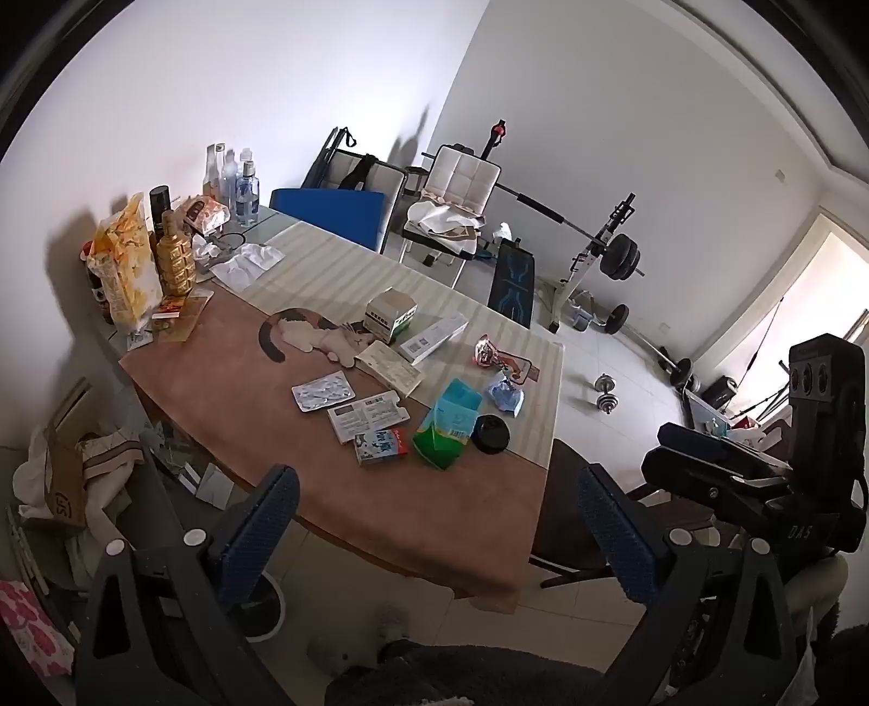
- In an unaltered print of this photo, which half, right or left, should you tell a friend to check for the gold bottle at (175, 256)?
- left
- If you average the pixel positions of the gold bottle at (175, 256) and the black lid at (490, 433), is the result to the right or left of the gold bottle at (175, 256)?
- right
